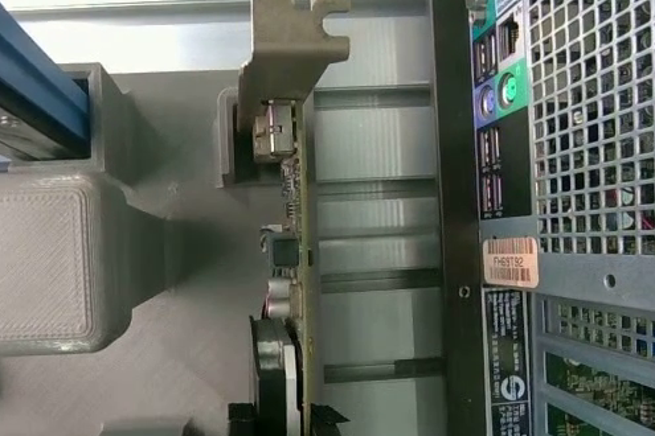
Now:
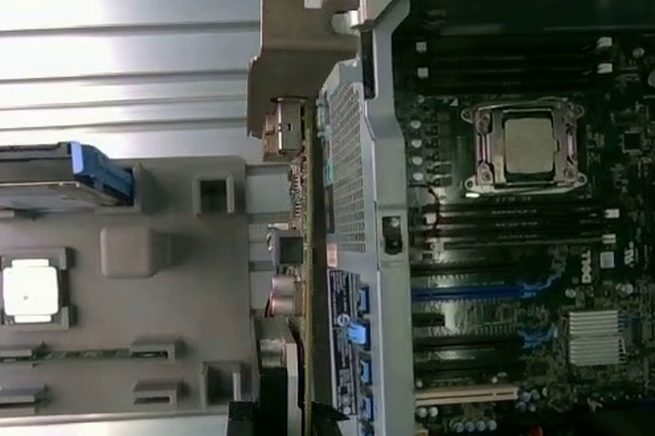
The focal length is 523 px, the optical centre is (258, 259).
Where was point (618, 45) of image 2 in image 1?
out of view
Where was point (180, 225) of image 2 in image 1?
[189, 203]
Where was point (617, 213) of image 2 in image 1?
out of view
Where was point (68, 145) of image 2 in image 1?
out of view
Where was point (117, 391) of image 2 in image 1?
out of view
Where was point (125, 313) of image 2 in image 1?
[83, 377]
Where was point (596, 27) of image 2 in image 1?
out of view
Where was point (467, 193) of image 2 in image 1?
out of view
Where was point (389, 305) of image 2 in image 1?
out of view
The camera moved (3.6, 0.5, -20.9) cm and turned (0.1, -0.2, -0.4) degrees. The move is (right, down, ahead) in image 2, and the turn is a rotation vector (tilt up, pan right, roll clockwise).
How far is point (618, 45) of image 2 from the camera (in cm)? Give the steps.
In image 1: out of view, so can't triangulate
Depth ~ 42.0 cm
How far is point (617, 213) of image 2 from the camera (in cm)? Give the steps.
In image 1: out of view, so can't triangulate
Depth ~ 40.8 cm
